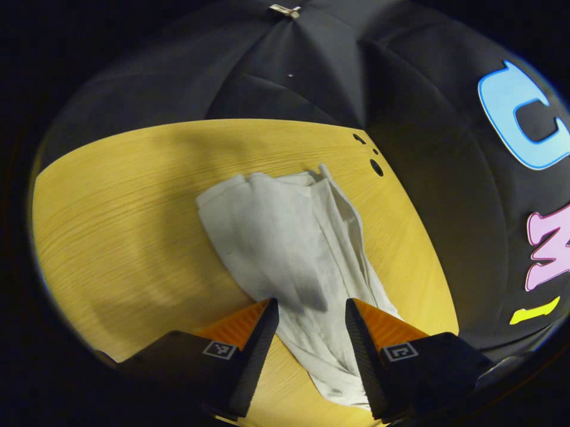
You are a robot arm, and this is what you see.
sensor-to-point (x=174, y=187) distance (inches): 5.7
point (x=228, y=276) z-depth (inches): 5.5
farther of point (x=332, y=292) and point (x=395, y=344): point (x=332, y=292)
